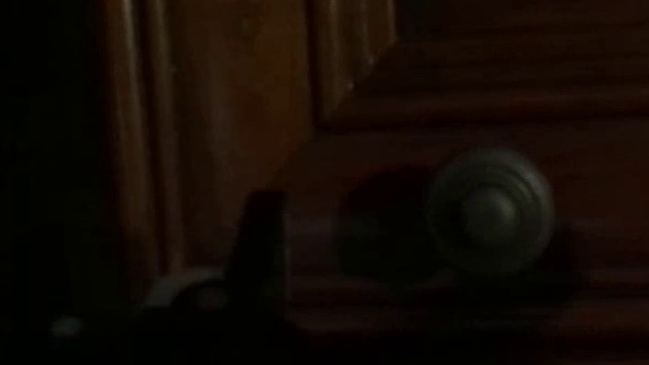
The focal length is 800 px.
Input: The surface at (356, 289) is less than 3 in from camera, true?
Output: nope
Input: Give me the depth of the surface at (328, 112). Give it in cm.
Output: About 19.5 cm.
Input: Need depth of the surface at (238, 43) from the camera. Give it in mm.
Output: I'd say 195 mm.
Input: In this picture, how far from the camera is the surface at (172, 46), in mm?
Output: Roughly 197 mm.
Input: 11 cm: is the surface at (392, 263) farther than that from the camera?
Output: yep
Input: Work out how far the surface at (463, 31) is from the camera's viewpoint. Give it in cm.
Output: Its depth is about 19.1 cm.
